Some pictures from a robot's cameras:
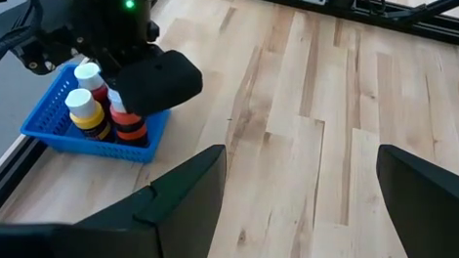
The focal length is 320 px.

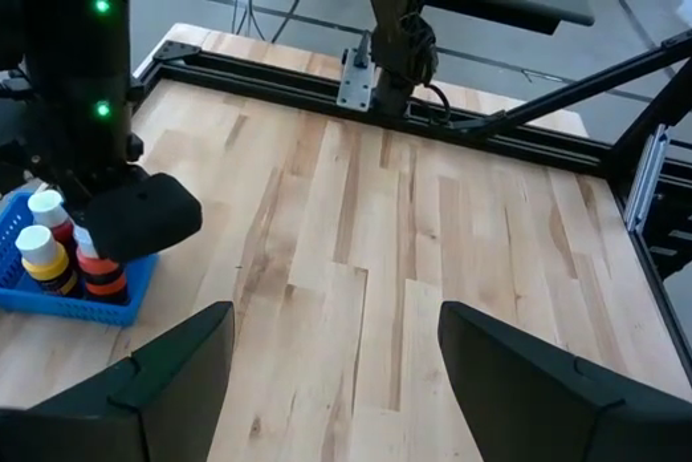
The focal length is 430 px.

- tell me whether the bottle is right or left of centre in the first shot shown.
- left
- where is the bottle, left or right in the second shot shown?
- left
